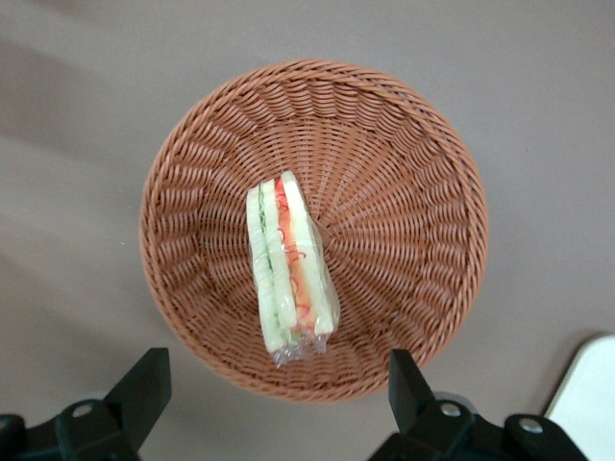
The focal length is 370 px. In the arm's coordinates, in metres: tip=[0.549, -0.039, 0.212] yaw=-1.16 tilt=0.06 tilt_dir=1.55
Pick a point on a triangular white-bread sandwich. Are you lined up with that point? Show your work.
Triangular white-bread sandwich: pixel (283, 270)
Spot straight below the gripper: (299, 290)
Offset right in the image ≈ -0.012 m
Offset up in the image ≈ 0.012 m
Image right, in the arm's axes = (cos(yaw), sin(yaw)) = (cos(-1.16), sin(-1.16)) = (0.399, -0.917)
Image up, in the arm's axes = (-sin(yaw), cos(yaw)) = (0.917, 0.399)
Move = offset right × image right + offset up × image up = -0.012 × (0.399, -0.917) + 0.012 × (0.917, 0.399) = (0.006, 0.016) m
Target = tip + move = (0.549, -0.039) + (0.006, 0.016) = (0.555, -0.023) m
Distance to move = √(0.006² + 0.016²) = 0.017 m
Lined up (within 0.02 m)? 0.017 < 0.02, so yes
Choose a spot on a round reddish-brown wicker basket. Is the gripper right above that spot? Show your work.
Round reddish-brown wicker basket: pixel (403, 206)
Spot straight below the gripper: (299, 290)
Offset right in the image ≈ 0.089 m
Offset up in the image ≈ 0.052 m
Image right, in the arm's axes = (cos(yaw), sin(yaw)) = (cos(-1.16), sin(-1.16)) = (0.399, -0.917)
Image up, in the arm's axes = (-sin(yaw), cos(yaw)) = (0.917, 0.399)
Move = offset right × image right + offset up × image up = 0.089 × (0.399, -0.917) + 0.052 × (0.917, 0.399) = (0.083, -0.061) m
Target = tip + move = (0.549, -0.039) + (0.083, -0.061) = (0.632, -0.100) m
Distance to move = √(0.083² + (-0.061)²) = 0.103 m
Lined up (within 0.02 m)? 0.103 ≥ 0.02, so no
